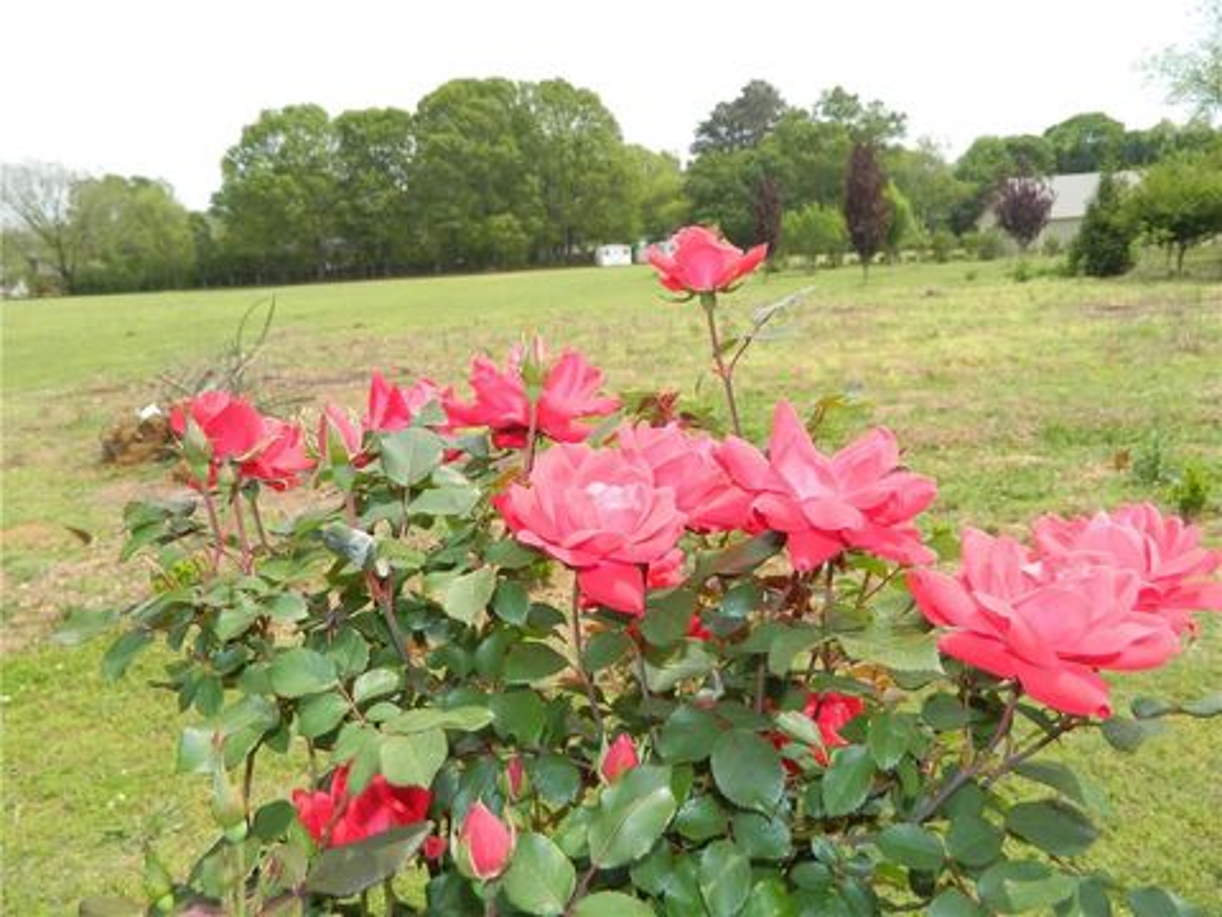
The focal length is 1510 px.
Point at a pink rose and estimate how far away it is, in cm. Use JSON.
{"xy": [1042, 622], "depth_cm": 47.3}
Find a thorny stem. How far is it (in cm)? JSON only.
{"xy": [581, 663], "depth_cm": 48.0}
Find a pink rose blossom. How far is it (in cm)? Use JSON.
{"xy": [831, 495], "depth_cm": 47.6}
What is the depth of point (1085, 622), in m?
0.473
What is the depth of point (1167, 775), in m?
0.556
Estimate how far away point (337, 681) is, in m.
0.479
